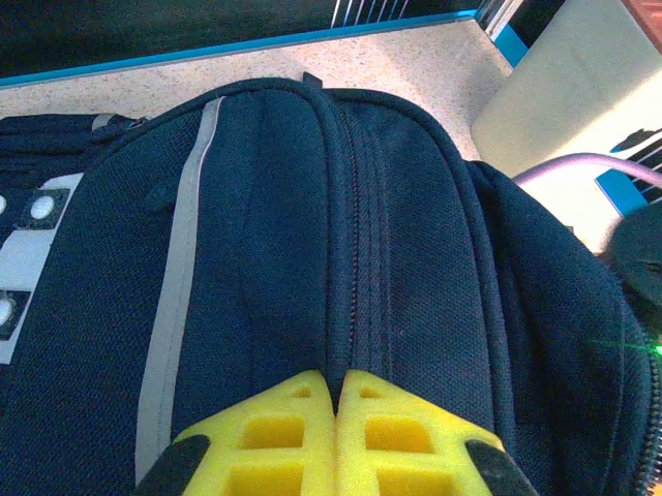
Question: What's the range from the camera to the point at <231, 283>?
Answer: About 0.115 meters

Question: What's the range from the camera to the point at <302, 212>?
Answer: About 0.110 meters

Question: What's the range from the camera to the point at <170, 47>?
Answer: About 0.434 meters

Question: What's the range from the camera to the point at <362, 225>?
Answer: About 0.100 meters

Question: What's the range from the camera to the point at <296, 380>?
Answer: About 0.084 meters

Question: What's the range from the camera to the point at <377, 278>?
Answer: About 0.099 meters

